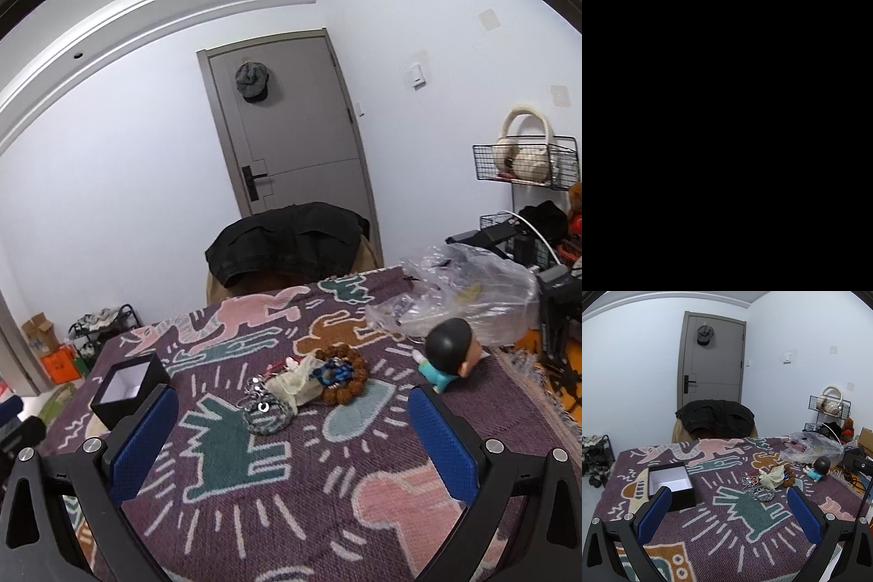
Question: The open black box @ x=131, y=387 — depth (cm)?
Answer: 43.6 centimetres.

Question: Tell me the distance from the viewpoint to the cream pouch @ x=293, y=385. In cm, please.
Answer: 31.7 centimetres.

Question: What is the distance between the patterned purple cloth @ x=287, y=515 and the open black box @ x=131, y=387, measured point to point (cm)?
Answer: 38.6 centimetres.

